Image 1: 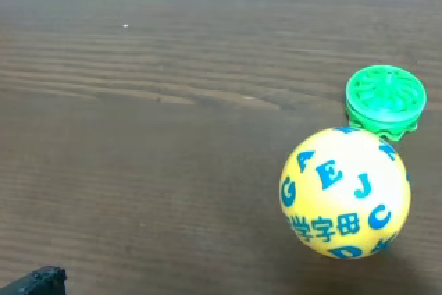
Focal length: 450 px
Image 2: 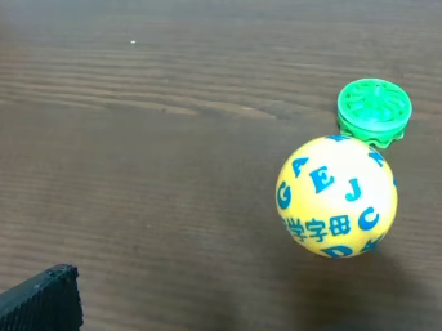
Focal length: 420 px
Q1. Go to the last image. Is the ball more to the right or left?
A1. Right

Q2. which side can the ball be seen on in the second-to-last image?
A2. Right

